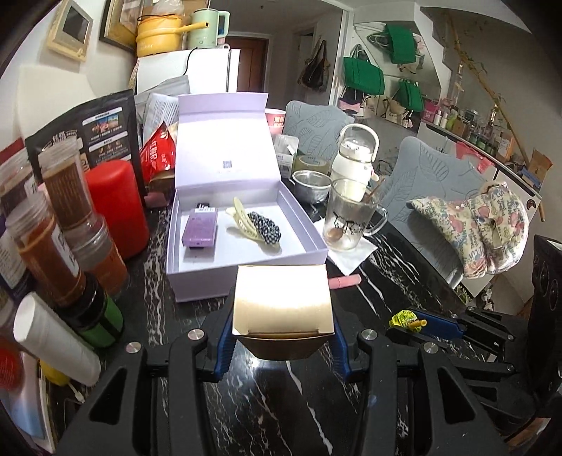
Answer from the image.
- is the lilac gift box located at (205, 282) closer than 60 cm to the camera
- Yes
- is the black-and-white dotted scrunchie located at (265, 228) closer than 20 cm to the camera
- No
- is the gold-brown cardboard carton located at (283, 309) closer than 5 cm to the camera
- No
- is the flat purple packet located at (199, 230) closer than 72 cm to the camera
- Yes
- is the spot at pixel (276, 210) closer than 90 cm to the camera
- Yes
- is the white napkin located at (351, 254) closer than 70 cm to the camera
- Yes
